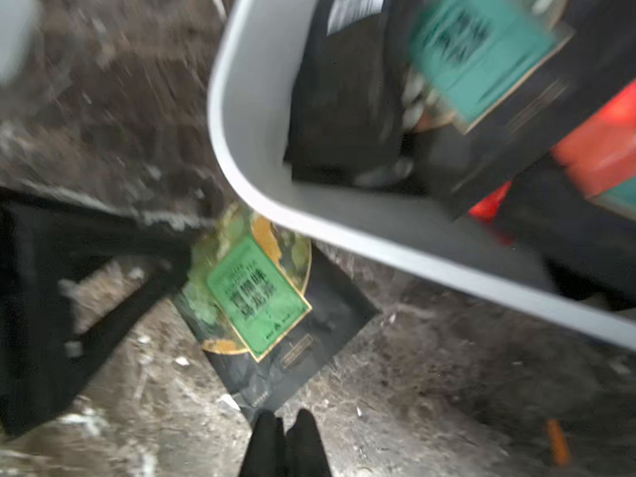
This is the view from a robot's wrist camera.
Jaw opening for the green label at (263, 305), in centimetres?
4.7 centimetres.
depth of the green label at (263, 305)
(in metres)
0.193 metres.
